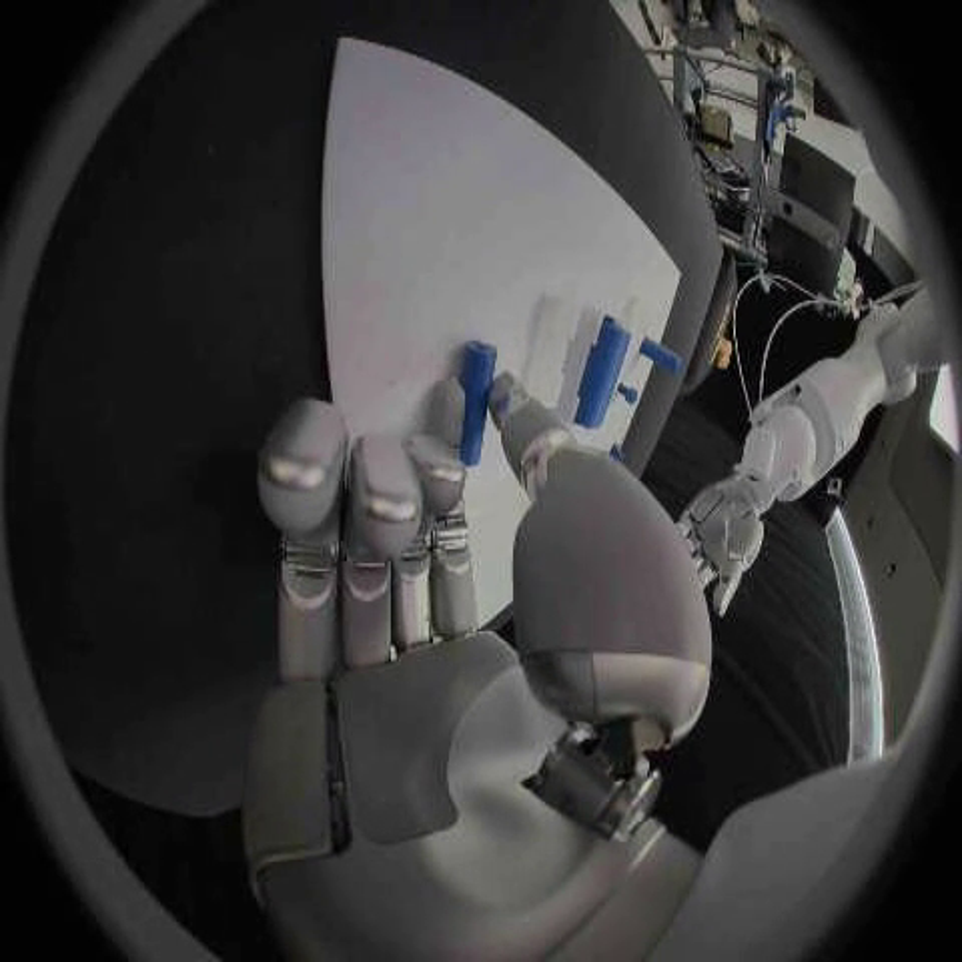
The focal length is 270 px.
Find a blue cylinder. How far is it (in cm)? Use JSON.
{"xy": [606, 359], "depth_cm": 16.1}
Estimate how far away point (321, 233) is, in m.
0.069
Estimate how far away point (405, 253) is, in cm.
8.7
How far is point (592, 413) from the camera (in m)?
0.184
